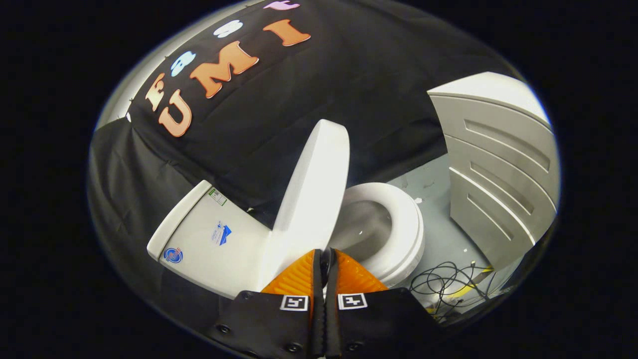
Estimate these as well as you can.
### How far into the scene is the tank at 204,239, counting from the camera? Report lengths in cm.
34.3

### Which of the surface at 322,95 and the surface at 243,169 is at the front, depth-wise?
surface at 322,95

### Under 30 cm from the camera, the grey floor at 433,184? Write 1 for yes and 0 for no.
0

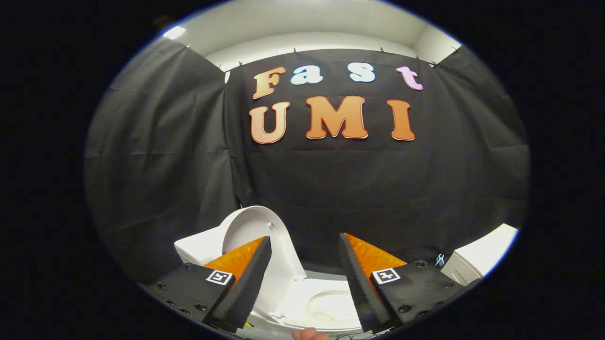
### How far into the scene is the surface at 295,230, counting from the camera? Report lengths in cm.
114.3

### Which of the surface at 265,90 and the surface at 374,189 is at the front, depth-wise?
surface at 374,189

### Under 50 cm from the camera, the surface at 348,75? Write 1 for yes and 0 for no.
0

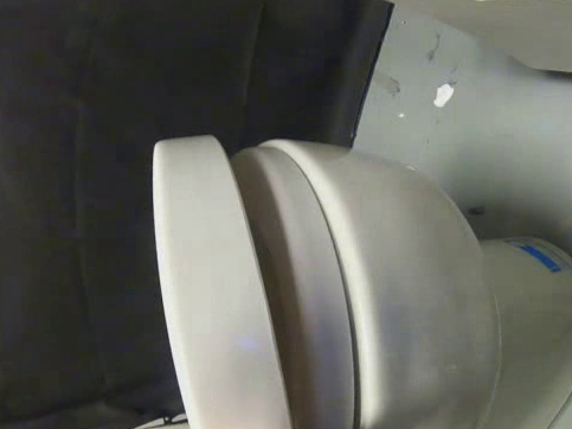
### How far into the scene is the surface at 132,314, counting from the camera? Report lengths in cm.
107.4

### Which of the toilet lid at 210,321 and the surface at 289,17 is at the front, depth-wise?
toilet lid at 210,321

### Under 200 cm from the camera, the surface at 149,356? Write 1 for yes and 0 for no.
1

